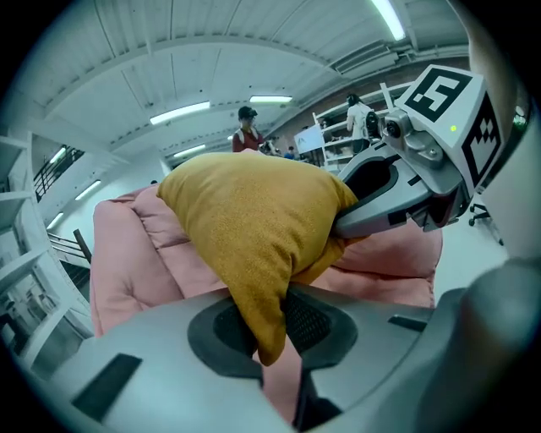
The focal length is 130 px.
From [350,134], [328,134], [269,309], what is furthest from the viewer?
[328,134]

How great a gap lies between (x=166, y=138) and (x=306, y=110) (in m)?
4.859

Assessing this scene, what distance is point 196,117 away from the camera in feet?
9.178

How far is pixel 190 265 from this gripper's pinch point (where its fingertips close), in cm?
29.8

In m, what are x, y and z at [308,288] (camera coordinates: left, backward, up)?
(-0.030, -0.090, -0.055)

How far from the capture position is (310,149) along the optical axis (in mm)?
3987

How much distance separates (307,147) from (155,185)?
4.728m

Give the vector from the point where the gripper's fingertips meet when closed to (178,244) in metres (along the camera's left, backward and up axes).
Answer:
(0.263, -0.205, -0.022)

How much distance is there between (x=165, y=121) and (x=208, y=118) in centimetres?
149.0

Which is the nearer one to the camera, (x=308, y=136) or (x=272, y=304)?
(x=272, y=304)

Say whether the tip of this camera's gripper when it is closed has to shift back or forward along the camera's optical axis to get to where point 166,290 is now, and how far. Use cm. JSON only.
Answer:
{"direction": "forward", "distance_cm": 10.5}

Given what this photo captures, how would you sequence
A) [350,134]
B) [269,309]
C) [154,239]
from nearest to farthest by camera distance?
[269,309] → [154,239] → [350,134]

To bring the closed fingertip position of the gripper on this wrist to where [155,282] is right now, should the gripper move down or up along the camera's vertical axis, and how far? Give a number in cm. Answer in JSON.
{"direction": "down", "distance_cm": 8.6}

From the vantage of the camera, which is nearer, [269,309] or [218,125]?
[269,309]

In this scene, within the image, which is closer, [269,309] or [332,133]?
[269,309]

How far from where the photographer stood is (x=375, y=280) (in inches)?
9.49

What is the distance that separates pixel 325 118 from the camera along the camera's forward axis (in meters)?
3.027

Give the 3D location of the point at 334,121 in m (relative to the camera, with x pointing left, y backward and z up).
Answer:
(-1.897, -3.035, 2.853)

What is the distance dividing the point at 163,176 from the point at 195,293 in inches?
183.91

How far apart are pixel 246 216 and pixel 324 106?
5.143 metres

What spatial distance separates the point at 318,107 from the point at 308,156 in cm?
174.5

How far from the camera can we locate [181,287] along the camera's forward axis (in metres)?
0.261

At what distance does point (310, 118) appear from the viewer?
3.791 metres

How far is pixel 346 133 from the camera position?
9.416 ft

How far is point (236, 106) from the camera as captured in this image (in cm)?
294.7

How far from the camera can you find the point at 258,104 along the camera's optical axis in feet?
10.417

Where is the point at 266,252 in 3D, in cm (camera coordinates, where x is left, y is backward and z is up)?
(0.2, -8.2, -2.2)
